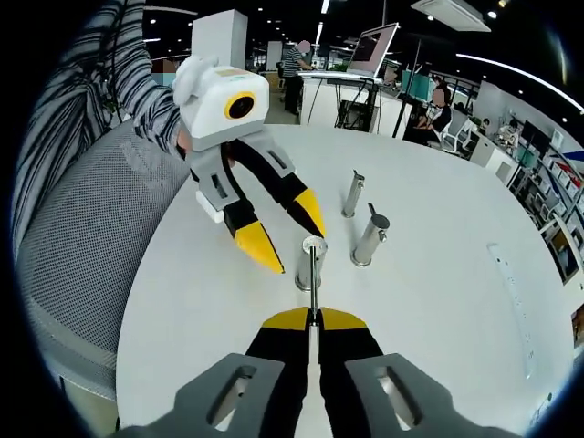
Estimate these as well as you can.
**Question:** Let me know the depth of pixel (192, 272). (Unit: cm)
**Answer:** About 18.4 centimeters from the camera.

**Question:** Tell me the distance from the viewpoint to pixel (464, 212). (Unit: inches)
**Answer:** I'd say 12.2 inches.

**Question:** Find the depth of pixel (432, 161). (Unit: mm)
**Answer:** Somewhere near 460 millimeters.

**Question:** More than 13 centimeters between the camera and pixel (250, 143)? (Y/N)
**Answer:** Y

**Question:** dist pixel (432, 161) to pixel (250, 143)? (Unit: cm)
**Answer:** Estimated: 53.2 centimeters.

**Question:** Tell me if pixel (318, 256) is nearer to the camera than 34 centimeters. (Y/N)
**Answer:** Y

